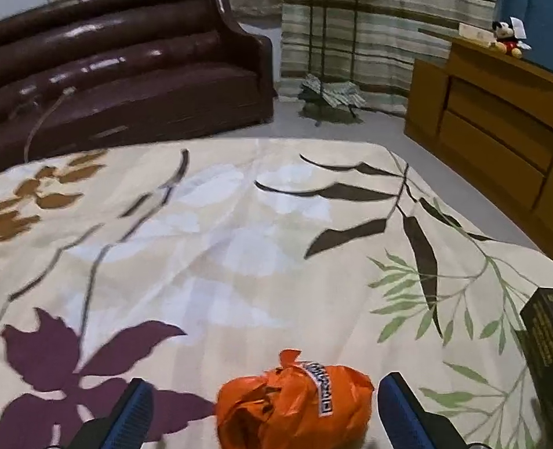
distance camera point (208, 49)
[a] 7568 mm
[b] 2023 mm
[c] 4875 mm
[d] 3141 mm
b

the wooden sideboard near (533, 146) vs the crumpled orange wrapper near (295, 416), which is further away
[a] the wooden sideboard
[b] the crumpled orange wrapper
a

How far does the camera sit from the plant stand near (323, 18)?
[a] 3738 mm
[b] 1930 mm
b

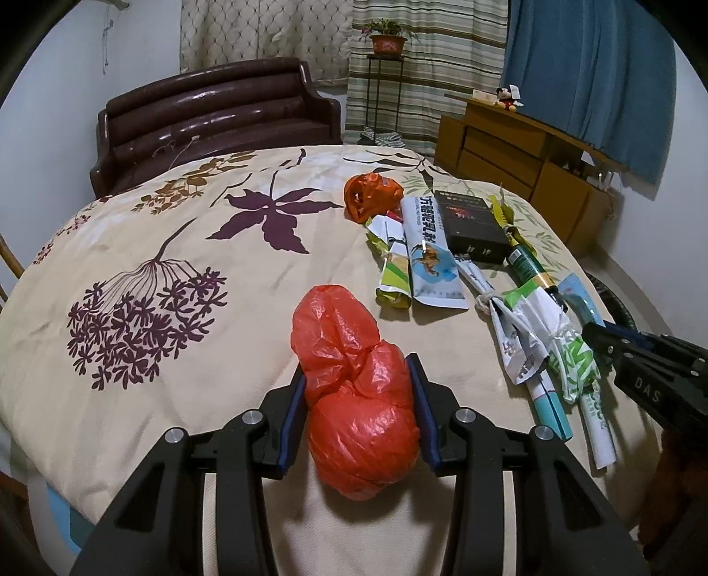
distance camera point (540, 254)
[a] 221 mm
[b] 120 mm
a

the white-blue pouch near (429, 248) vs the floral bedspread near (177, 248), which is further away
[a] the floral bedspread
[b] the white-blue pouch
a

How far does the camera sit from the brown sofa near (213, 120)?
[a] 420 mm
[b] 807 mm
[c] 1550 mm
c

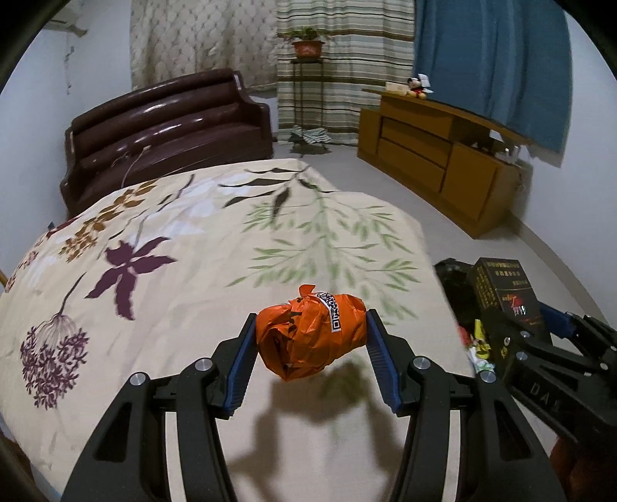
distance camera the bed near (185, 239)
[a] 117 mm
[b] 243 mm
b

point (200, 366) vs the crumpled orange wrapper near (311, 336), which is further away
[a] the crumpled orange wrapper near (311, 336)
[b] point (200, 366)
a

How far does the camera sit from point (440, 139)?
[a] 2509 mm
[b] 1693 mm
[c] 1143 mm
c

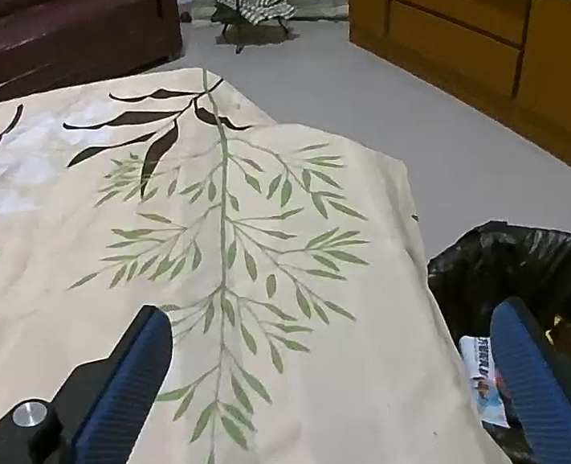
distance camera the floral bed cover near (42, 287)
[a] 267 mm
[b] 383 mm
a

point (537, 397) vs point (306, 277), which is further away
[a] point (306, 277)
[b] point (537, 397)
a

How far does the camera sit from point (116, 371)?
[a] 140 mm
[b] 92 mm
b

